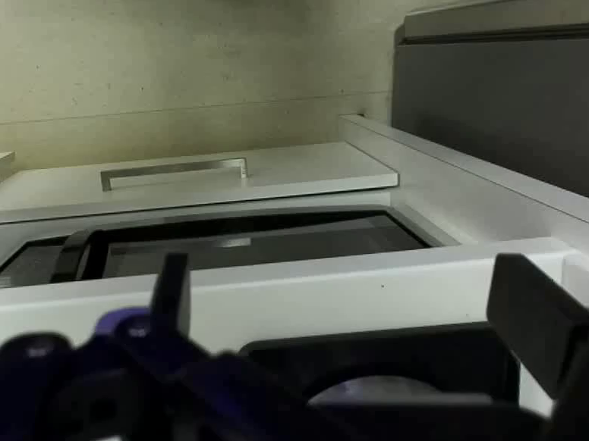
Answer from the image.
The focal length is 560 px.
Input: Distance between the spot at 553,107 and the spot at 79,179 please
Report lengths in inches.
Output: 30.5 in
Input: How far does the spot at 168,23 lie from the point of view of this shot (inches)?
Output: 44.5 in
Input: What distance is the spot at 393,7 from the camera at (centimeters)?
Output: 120.1 cm
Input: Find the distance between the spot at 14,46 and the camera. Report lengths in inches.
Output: 42.8 in
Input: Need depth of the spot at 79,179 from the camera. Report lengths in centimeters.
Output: 100.5 cm
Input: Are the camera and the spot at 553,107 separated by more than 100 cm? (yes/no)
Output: no
